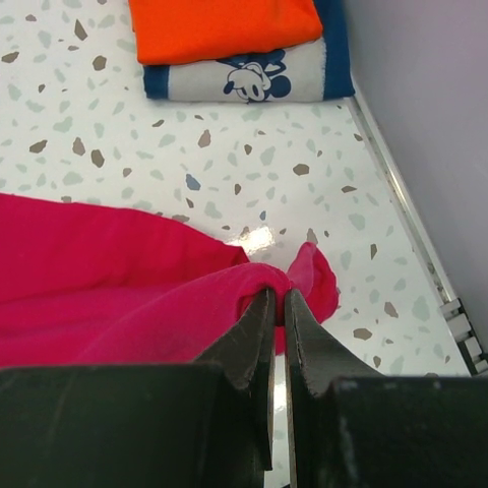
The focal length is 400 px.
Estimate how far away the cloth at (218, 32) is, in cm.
42.6
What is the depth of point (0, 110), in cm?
41.6
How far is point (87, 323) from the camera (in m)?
0.372
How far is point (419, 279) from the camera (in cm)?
45.8
